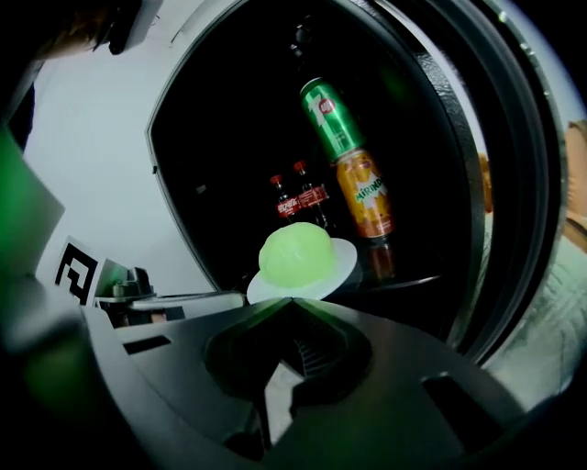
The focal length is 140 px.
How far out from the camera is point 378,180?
0.493ft

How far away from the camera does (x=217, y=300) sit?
125mm

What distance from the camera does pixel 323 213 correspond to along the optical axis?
0.29 metres

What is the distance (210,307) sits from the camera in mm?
118

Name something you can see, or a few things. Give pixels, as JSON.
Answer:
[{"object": "orange can", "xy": [368, 195]}, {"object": "green can", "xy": [328, 118]}]

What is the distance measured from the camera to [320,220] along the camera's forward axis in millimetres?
289
